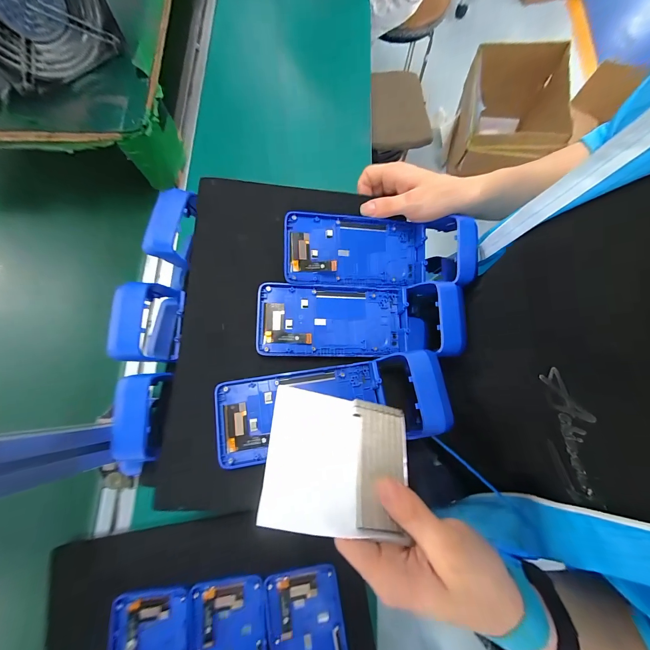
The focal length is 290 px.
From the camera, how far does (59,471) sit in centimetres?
25.5

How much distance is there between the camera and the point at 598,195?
0.191 meters

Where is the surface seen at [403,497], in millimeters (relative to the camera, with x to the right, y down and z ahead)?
(56, 124, 210)

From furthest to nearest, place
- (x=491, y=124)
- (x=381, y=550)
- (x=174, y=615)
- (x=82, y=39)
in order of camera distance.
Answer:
1. (x=491, y=124)
2. (x=82, y=39)
3. (x=174, y=615)
4. (x=381, y=550)

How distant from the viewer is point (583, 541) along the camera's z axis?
20.0 centimetres

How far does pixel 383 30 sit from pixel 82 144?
1.052m

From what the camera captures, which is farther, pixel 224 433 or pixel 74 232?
pixel 74 232

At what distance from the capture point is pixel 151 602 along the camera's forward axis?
1.068 ft

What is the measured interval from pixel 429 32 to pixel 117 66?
1089 mm

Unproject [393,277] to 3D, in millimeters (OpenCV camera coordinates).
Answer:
(83, -58, 355)

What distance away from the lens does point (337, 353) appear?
12.79 inches

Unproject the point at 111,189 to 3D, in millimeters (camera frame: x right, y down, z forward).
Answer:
(-501, -317, 689)

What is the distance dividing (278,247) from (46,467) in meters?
0.307

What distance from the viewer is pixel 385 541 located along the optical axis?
0.212 metres

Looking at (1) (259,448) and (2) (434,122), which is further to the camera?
(2) (434,122)

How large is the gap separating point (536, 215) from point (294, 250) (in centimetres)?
22.3

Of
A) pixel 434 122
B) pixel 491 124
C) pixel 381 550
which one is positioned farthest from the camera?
pixel 434 122

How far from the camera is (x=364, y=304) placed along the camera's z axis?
340 mm

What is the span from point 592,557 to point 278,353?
0.288 m

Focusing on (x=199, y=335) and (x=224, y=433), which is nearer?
(x=224, y=433)

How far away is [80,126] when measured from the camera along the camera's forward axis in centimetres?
37.1

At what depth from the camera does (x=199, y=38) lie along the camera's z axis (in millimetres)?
550

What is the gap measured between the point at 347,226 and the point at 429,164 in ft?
4.438
